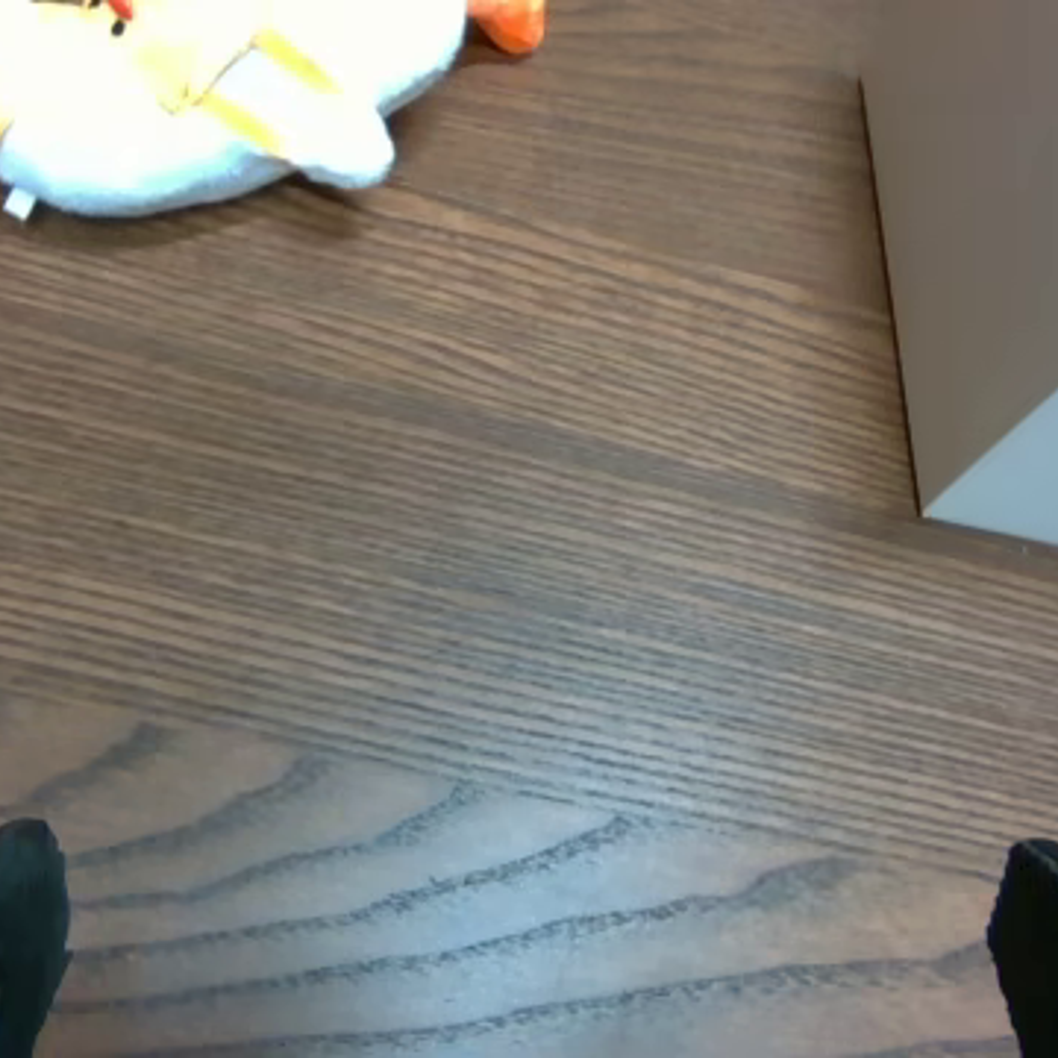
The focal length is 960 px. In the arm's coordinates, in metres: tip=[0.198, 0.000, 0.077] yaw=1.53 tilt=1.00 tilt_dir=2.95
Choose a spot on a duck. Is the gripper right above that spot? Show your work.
Duck: at (136, 104)
Going straight down, the gripper lands at: (418, 961)
Error right in the picture ≈ -0.078 m
Error up in the picture ≈ 0.171 m
Picture right, in the arm's axes = (cos(yaw), sin(yaw)) = (cos(1.53), sin(1.53)) = (0.041, 0.999)
Picture up, in the arm's axes = (-sin(yaw), cos(yaw)) = (-0.999, 0.041)
Move = error right × picture right + error up × picture up = -0.078 × (0.041, 0.999) + 0.171 × (-0.999, 0.041) = (-0.174, -0.071) m
New position = tip + move = (0.198, 0.000) + (-0.174, -0.071) = (0.024, -0.071) m
Length of the move = √((-0.174)² + (-0.071)²) = 0.188 m
Lined up (within 0.02 m)? 0.188 ≥ 0.02, so no
